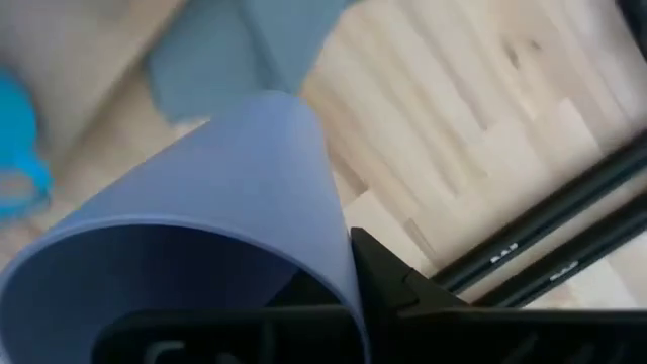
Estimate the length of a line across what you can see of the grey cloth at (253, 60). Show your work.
Physical size ≈ 13.4 cm
Endpoints: (149, 60), (313, 60)
Size in pixels = 313 − 149 = 164 px
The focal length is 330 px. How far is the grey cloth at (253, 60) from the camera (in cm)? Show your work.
Distance from the camera = focal length × physical size / size in pixels = 330 × 13.4 / 164 = 27.0 cm
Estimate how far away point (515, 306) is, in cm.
33.7
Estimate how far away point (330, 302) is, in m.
0.062
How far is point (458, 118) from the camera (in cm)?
29.1
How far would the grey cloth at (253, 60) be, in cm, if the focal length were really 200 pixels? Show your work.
Distance from the camera = focal length × physical size / size in pixels = 200 × 13.4 / 164 = 16.3 cm
